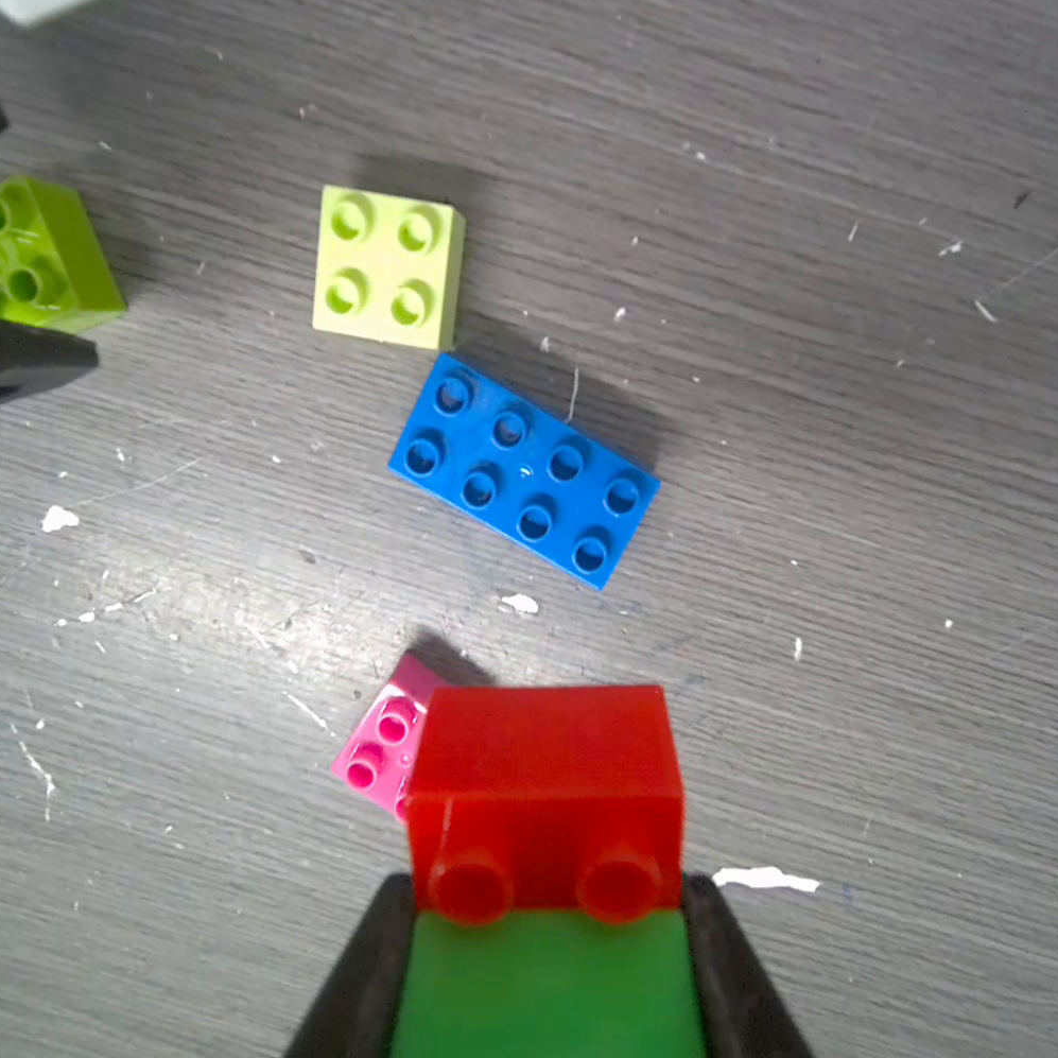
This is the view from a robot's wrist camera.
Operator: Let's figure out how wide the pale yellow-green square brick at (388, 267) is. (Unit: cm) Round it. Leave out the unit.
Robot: 4
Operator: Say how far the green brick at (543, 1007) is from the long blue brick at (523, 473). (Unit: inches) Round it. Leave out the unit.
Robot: 5
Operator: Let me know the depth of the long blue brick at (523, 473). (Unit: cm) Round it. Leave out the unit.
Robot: 18
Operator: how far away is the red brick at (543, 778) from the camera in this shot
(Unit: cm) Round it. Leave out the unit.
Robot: 8
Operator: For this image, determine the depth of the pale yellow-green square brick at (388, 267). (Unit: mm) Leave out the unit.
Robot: 173
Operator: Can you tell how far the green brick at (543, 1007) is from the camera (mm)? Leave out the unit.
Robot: 72
